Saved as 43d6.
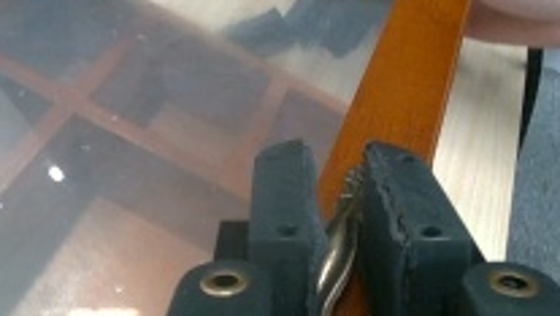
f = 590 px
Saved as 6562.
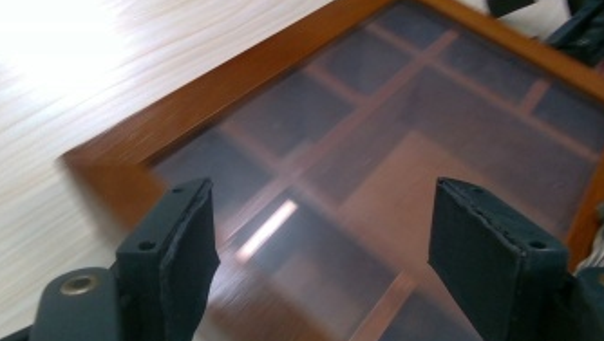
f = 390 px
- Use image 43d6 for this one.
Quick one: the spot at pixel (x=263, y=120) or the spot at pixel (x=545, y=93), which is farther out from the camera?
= spot at pixel (x=545, y=93)
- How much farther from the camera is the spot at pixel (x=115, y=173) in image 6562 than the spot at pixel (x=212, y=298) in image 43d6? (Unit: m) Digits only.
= 0.094
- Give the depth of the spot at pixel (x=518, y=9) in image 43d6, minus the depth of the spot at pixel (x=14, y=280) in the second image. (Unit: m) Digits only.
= 0.129
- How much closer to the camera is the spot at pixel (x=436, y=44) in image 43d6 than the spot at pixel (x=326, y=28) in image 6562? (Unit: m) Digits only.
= 0.064
